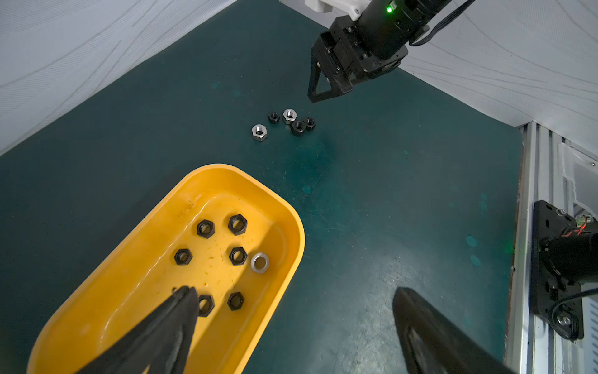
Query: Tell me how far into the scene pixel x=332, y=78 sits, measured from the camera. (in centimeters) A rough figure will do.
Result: 24 centimeters
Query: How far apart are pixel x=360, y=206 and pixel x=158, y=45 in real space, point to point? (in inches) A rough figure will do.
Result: 18 inches
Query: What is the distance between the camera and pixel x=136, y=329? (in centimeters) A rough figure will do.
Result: 7 centimeters
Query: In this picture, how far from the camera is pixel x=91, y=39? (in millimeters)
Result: 316 millimeters
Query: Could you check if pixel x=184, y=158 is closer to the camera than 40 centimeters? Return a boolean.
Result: true
